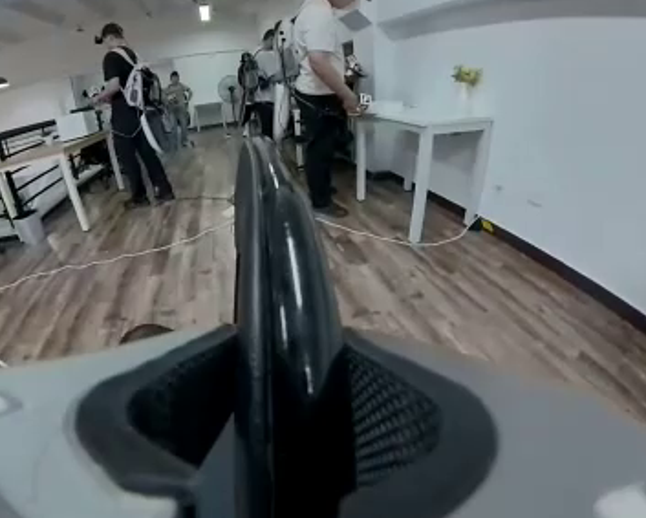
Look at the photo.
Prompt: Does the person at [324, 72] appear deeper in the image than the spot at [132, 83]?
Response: No

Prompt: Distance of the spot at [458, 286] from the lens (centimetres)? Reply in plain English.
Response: The distance from the camera to the spot at [458, 286] is 144.8 centimetres.

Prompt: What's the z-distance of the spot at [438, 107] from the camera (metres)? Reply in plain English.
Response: The spot at [438, 107] is at a depth of 1.866 metres.

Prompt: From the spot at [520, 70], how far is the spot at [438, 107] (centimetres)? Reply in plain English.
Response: Between the spot at [520, 70] and the spot at [438, 107], the distance is 73.6 centimetres.

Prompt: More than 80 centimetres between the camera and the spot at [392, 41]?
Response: Yes

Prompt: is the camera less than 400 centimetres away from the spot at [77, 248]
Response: Yes

